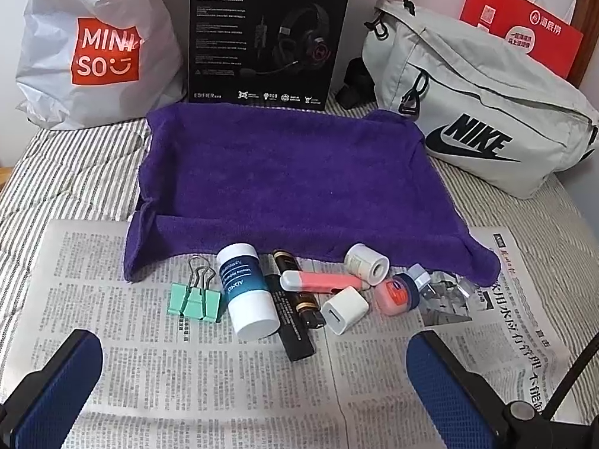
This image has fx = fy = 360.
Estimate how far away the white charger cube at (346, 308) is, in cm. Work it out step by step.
Actual size: about 3.8 cm
Edges: (326, 324), (362, 296)
Apparent size = sqrt((362 - 326)^2 + (324 - 296)^2) = 46 px
Depth = focal length * actual size / apparent size = 360 * 3.8 / 46 = 29.7 cm
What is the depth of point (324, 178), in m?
0.42
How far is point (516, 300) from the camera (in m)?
0.33
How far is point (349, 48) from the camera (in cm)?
55.6
